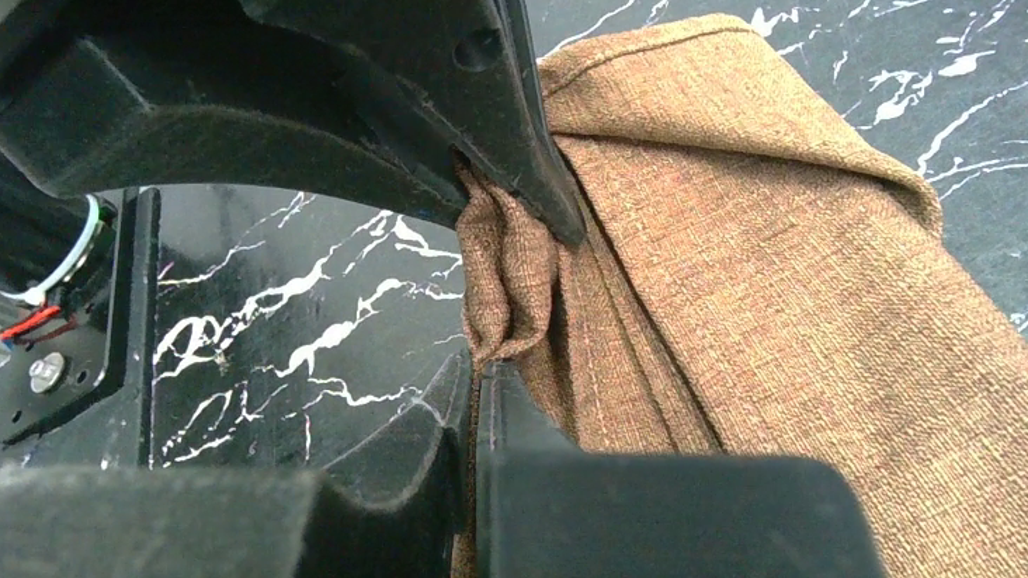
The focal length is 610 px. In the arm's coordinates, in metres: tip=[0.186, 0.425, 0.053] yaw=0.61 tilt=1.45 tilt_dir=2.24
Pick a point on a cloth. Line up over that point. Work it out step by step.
Cloth: at (763, 317)
Where the gripper would land: (477, 367)
Error right in the picture: about 0.066 m
Error up in the picture: about 0.011 m
Picture right, in the arm's axes = (cos(yaw), sin(yaw)) = (cos(0.61), sin(0.61)) = (0.820, 0.573)
Picture up, in the arm's axes = (-sin(yaw), cos(yaw)) = (-0.573, 0.820)
Move = error right * picture right + error up * picture up = 0.066 * (0.820, 0.573) + 0.011 * (-0.573, 0.820) = (0.048, 0.047) m
New position = tip + move = (0.186, 0.425) + (0.048, 0.047) = (0.234, 0.472) m
Distance to move = sqrt(0.048^2 + 0.047^2) = 0.067 m
Lined up before the move (within 0.02 m)? 0.067 >= 0.02, so no
